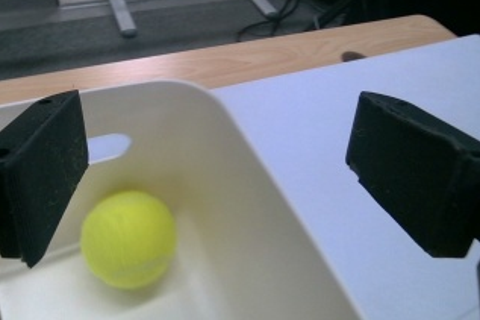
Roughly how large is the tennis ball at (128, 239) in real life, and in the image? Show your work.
Real size ≈ 6.3 cm
Edge pixels: (128, 191), (128, 288)
Size in the image = 288 − 191 = 97 px
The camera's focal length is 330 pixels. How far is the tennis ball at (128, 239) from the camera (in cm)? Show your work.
Distance from the camera = focal length × real size / size in the image = 330 × 6.3 / 97 = 21.4 cm
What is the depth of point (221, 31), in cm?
164.7
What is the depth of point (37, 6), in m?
1.51
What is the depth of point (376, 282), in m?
0.27
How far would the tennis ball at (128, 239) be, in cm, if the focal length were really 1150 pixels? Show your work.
Distance from the camera = focal length × real size / size in the image = 1150 × 6.3 / 97 = 74.7 cm
